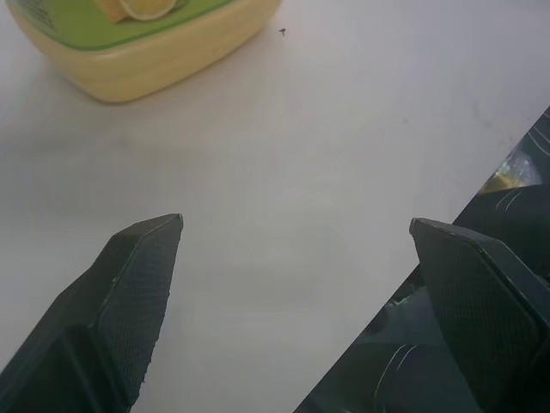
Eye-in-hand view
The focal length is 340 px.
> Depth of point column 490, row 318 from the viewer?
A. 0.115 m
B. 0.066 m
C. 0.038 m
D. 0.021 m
B
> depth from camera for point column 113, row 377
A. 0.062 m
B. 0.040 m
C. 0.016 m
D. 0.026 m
A
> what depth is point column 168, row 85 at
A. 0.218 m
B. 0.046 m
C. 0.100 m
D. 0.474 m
A
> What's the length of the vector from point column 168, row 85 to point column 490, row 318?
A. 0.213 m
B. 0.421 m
A
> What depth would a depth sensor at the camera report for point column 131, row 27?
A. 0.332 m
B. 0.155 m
B
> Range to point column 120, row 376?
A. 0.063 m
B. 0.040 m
A
